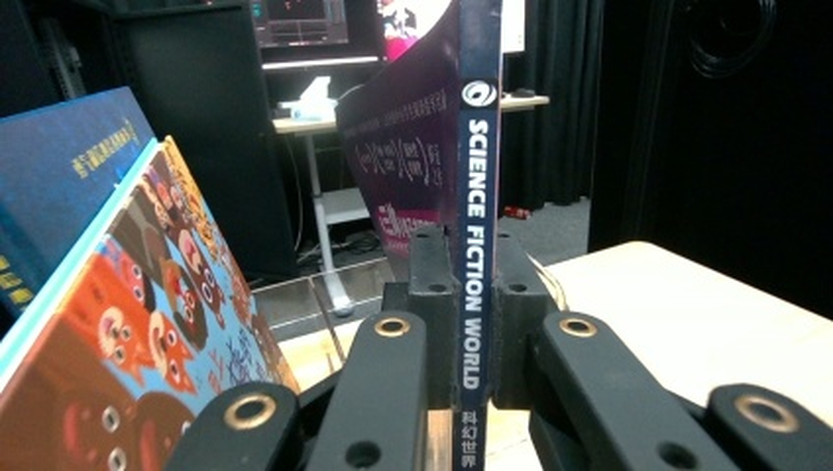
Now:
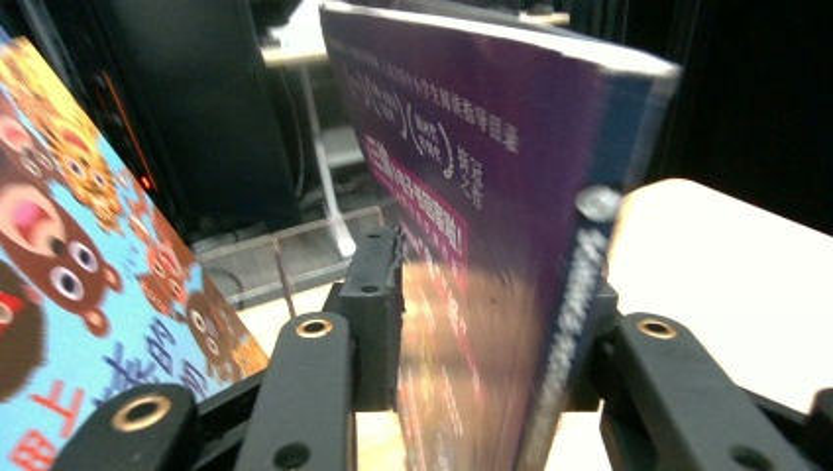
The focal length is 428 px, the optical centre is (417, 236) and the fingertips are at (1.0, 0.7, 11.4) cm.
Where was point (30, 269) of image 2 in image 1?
[195, 281]
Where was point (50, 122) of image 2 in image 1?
[186, 190]
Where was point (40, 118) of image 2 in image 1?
[182, 188]
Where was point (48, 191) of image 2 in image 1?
[192, 234]
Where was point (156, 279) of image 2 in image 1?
[237, 301]
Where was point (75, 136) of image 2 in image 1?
[195, 199]
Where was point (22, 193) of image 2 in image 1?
[185, 235]
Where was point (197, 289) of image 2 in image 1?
[254, 314]
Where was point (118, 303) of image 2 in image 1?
[225, 312]
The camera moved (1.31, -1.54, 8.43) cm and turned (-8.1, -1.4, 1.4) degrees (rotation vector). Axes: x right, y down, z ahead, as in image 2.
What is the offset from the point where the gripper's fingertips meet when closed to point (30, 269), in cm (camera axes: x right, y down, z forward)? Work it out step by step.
Same point in image 1: (195, 281)
Lens distortion: small
With the camera's turn undone = (195, 281) rotated by (8.1, 1.4, -1.4) degrees = (210, 225)
Disparity in x = 210 - 30 = 180 px
Pixels from centre = 210 - 417 = -207 px
Depth = (focal length * move right - pixels from centre * move ahead) / disparity = (428 * 1.31 - (-207) * 8.43) / 180 = (560.68 - (-1745.01)) / 180 = 2305.69 / 180 = 12.8 cm
Right of the camera = (x - centre x) * depth / focal length = (30 - 417) * 12.8 / 428 = -11.6 cm
Down from the camera = (y - centre y) * depth / focal length = (269 - 236) * 12.8 / 428 = 1.0 cm
Offset = (right, down, depth) - fingertips = (-11.6, 1.0, 12.8) - (1.0, 0.7, 11.4) = (-12.6, 0.3, 1.4) cm
Between the fingers? no
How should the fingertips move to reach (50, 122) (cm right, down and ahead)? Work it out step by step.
Same point in image 1: (186, 190)
Lens distortion: small
With the camera's turn undone = (186, 190) rotated by (8.1, 1.4, -1.4) degrees = (192, 134)
Disparity in x = 192 - 50 = 142 px
Pixels from centre = 192 - 417 = -225 px
Depth = (focal length * move right - pixels from centre * move ahead) / disparity = (428 * 1.31 - (-225) * 8.43) / 142 = (560.68 - (-1896.75)) / 142 = 2457.43 / 142 = 17.3 cm
Right of the camera: about -15.0 cm
Down from the camera: about -4.7 cm
Offset = (right, down, depth) - fingertips = (-15.0, -4.7, 17.3) - (1.0, 0.7, 11.4) = (-16.0, -5.4, 5.9) cm
Between the fingers? no
